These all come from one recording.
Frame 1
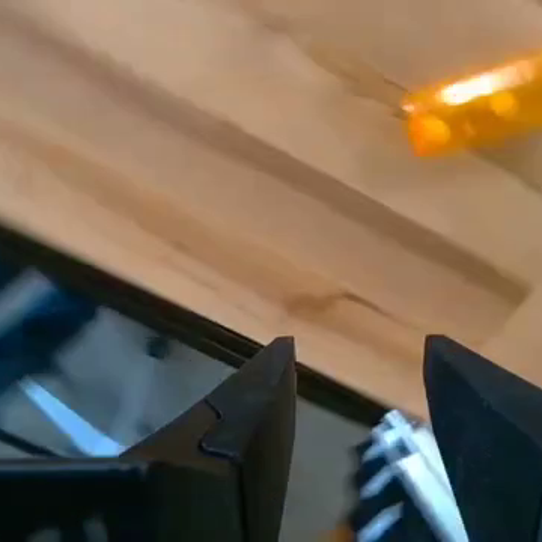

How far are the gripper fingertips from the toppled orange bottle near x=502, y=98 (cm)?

11.9 cm

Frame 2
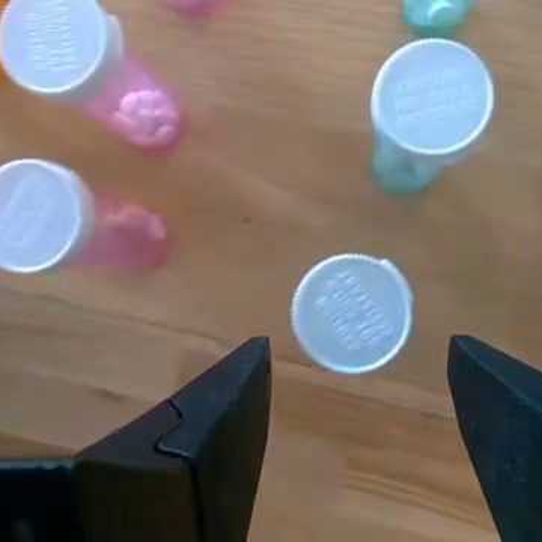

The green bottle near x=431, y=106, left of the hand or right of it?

right

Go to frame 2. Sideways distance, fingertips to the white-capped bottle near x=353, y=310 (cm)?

0.4 cm to the left

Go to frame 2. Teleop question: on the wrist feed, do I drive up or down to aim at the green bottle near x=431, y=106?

up

